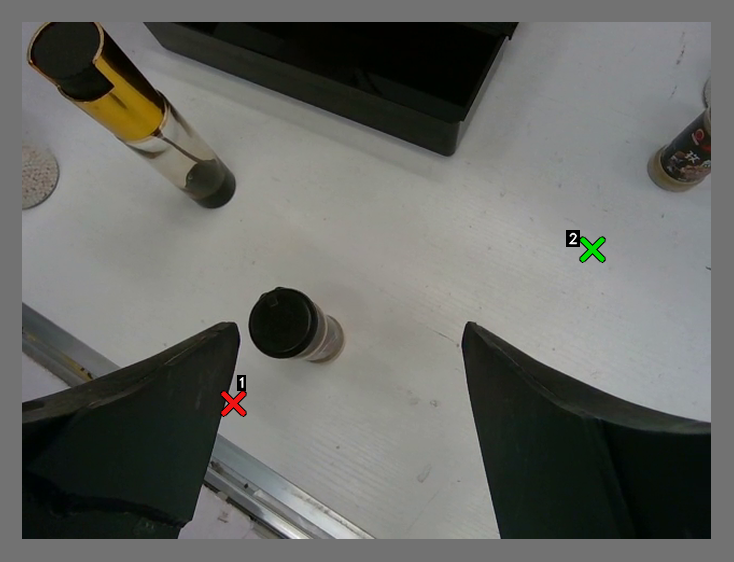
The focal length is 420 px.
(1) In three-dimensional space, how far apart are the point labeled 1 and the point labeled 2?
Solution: 12.3 inches
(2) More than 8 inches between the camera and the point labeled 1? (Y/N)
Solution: Y
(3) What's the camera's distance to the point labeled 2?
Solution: 13.1 inches
